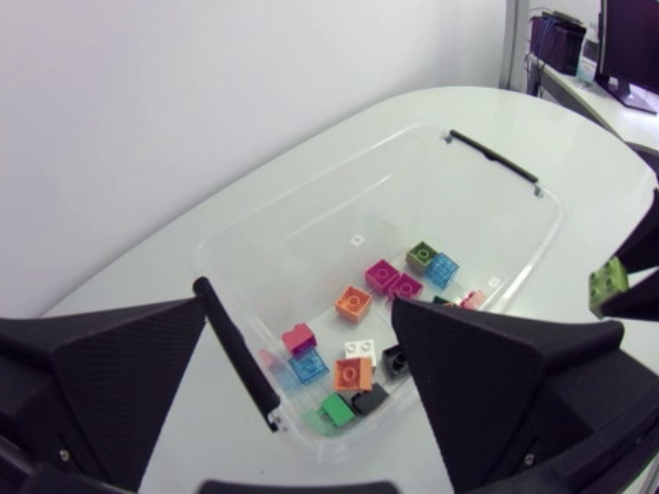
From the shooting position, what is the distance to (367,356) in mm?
311

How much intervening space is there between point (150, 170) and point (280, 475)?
47.8cm

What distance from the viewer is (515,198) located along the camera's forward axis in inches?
10.22

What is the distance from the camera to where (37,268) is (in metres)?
0.357

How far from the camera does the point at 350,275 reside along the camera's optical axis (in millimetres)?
373

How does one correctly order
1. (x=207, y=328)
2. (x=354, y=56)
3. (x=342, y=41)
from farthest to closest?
(x=354, y=56), (x=342, y=41), (x=207, y=328)

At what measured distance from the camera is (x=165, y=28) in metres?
0.324

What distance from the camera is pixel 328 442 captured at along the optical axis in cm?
13.8

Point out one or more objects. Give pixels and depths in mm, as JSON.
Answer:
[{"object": "container", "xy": [284, 206], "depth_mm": 260}]

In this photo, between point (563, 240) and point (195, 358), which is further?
point (563, 240)

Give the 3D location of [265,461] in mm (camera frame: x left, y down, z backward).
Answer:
(60, 228, -266)

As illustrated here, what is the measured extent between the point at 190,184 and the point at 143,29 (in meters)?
0.288

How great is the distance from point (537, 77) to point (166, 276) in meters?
1.530

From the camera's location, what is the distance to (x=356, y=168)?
286 mm

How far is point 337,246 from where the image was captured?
32.8 centimetres

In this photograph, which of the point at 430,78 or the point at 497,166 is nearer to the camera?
the point at 497,166

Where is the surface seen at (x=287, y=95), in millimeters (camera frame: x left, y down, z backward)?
(77, -293, -548)

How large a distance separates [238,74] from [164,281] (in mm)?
365
